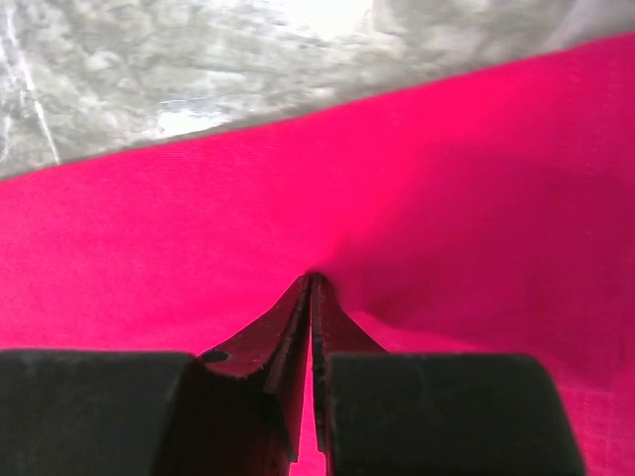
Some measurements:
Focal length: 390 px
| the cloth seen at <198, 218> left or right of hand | left |
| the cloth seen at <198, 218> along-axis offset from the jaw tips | 20 mm |
